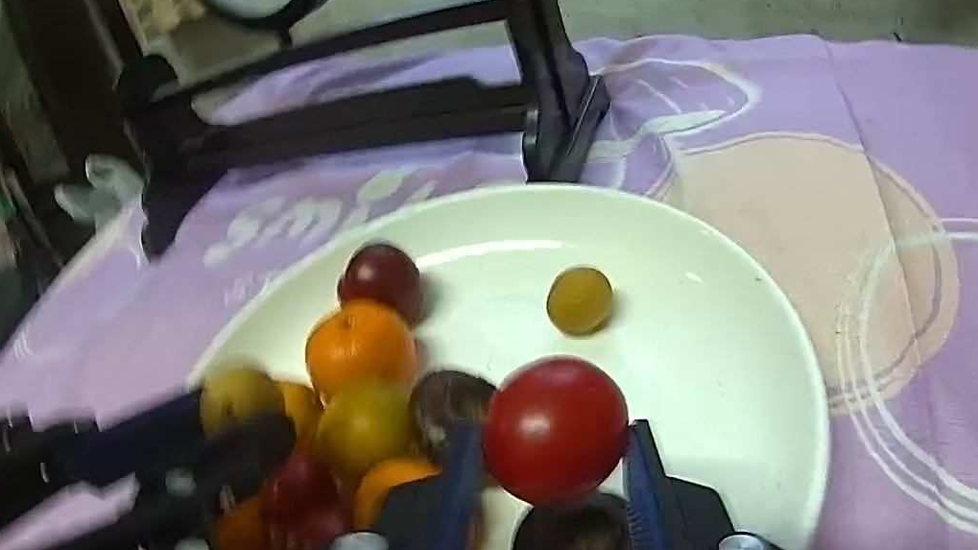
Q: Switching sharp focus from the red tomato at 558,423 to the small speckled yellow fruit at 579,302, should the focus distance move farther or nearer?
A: farther
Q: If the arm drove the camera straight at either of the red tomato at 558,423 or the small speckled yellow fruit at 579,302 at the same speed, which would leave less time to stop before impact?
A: the red tomato
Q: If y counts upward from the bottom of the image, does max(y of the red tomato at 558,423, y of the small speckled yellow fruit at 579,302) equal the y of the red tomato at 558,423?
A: no
